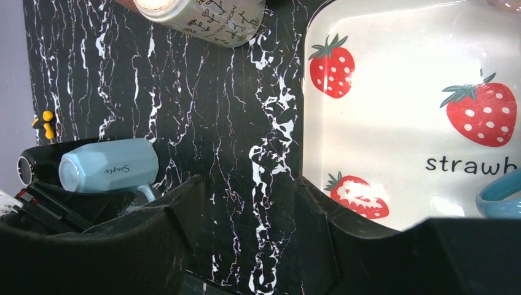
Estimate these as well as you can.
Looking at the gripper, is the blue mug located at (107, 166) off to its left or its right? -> left
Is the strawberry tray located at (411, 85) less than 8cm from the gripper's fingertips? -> no
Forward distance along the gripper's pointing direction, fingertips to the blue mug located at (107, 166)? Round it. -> 13cm
